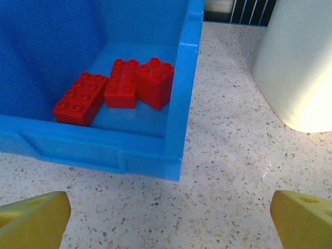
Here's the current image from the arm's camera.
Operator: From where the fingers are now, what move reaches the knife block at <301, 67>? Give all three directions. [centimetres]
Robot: 12.1 right; 3.9 up; 12.1 forward
